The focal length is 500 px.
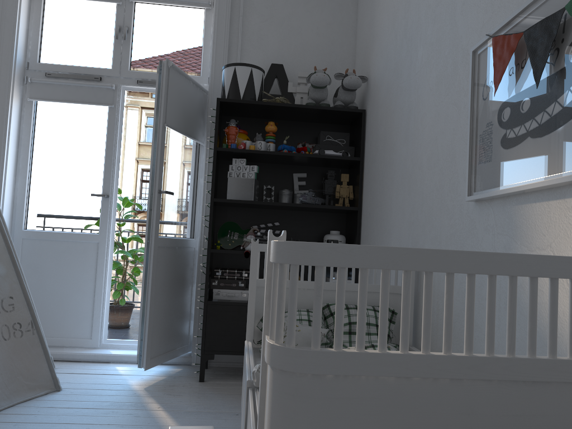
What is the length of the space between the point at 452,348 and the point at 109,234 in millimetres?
2488

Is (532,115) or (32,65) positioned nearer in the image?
(532,115)

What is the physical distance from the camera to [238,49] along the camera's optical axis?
3399 millimetres

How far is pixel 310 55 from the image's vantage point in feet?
11.3

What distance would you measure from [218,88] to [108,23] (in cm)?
93

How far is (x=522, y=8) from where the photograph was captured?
1293 mm

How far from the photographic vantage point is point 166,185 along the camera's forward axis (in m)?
2.98

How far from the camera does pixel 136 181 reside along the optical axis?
82.9 ft

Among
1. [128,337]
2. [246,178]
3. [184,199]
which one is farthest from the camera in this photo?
[128,337]

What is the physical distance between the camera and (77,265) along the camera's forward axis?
11.0ft

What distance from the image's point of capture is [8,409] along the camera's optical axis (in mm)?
2249

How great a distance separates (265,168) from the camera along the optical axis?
10.9ft

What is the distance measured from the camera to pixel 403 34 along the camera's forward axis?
241 cm

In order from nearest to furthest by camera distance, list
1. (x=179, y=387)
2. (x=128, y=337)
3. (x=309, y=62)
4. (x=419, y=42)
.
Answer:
(x=419, y=42), (x=179, y=387), (x=309, y=62), (x=128, y=337)

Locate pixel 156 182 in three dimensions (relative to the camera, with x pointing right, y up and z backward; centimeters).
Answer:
(-75, 21, -288)

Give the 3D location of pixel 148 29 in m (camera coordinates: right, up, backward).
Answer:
(-0.97, 1.33, -3.49)

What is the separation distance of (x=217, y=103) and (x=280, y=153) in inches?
18.8

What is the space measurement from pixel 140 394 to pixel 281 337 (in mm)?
2156

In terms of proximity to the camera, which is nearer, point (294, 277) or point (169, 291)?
point (294, 277)

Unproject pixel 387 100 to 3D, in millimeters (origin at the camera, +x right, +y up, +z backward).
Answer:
(535, 621, -2601)

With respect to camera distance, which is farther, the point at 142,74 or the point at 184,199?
the point at 142,74

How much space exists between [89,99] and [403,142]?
2.23 metres

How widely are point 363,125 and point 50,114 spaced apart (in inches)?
83.5
